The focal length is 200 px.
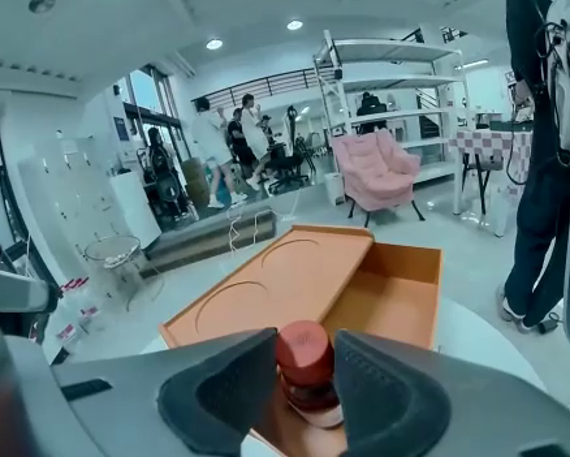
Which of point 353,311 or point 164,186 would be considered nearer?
point 353,311

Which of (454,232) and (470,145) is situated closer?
(470,145)

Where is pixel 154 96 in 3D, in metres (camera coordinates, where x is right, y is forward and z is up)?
(-4.094, 4.929, 4.028)

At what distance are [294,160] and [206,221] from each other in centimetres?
162.1

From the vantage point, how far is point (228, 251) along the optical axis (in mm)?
2271

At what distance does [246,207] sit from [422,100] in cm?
563.7

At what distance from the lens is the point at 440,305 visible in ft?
0.642

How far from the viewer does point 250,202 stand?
10.146 feet

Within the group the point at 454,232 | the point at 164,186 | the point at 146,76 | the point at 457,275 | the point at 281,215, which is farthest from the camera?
the point at 146,76

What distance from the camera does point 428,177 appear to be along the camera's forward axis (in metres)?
2.248

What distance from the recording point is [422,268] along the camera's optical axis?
0.223 meters

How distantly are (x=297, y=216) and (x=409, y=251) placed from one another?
2.425m

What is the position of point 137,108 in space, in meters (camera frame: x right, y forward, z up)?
(-3.599, 3.802, 2.866)

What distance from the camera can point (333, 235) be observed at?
28.6cm

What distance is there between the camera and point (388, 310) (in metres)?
0.210

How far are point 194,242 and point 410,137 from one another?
19.000ft

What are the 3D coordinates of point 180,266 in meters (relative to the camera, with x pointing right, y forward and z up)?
(-1.306, 2.303, -0.460)

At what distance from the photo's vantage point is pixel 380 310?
215 millimetres

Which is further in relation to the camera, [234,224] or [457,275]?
[234,224]

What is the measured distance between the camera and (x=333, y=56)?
1.648 m

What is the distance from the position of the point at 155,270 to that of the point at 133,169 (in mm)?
2157

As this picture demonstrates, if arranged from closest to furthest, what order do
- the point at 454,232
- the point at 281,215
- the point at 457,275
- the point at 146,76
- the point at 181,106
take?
1. the point at 457,275
2. the point at 454,232
3. the point at 281,215
4. the point at 146,76
5. the point at 181,106

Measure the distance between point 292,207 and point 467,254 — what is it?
221.6 centimetres
